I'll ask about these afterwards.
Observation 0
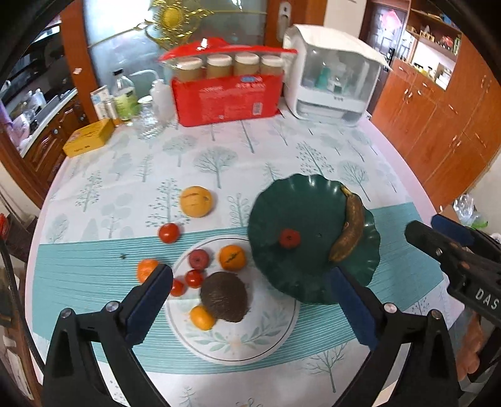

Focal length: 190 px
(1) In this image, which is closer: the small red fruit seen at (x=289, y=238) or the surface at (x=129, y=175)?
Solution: the small red fruit seen at (x=289, y=238)
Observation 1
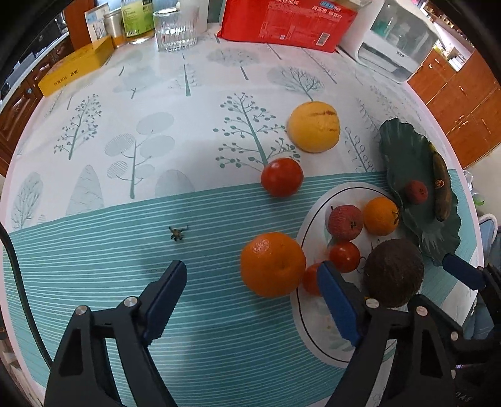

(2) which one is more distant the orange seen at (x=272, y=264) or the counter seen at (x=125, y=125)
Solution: Farther: the counter
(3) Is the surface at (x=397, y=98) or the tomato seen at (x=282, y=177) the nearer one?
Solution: I'd say the tomato seen at (x=282, y=177).
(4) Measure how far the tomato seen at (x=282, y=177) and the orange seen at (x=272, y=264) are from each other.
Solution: ~0.069 m
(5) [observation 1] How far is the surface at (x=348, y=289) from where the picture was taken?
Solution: 0.078 m or so.
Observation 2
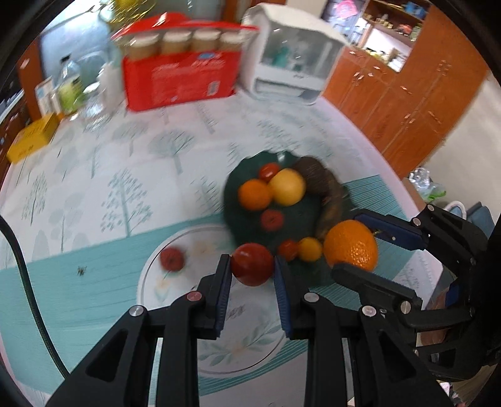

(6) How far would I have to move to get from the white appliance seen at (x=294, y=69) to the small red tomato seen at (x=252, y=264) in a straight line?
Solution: My estimate is 0.537 m.
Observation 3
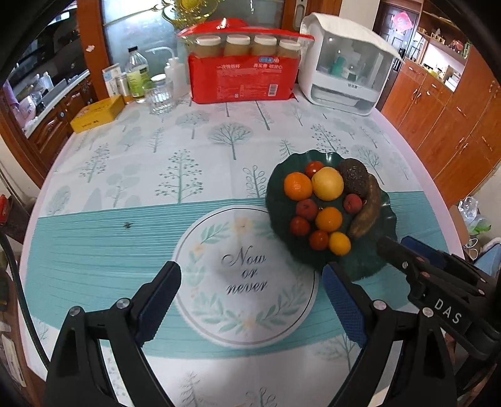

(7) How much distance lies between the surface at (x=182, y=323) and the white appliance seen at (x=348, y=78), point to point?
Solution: Just about 0.662 m.
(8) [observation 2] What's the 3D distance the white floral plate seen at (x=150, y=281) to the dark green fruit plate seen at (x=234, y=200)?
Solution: Straight line: 0.160 m.
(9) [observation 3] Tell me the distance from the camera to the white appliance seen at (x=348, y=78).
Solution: 0.394 m, roughly.
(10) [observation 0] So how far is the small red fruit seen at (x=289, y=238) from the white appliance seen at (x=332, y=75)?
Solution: The distance is about 0.469 m.
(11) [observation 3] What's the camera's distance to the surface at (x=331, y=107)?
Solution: I'd estimate 0.500 m.
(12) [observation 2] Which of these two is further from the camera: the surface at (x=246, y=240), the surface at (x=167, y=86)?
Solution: The more distant is the surface at (x=167, y=86).
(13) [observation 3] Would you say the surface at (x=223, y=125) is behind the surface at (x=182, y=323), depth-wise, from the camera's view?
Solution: yes
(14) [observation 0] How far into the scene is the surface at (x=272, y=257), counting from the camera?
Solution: That's 0.284 m.
